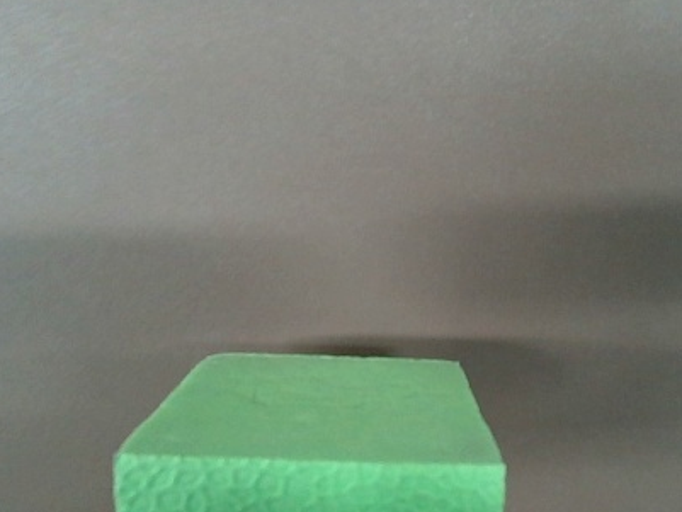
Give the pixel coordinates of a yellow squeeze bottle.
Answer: I can't answer that: there isn't a yellow squeeze bottle in the photo.
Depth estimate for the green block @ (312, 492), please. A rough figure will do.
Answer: Close to 103 millimetres.
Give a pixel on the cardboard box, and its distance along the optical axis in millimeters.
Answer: I don't see a cardboard box.
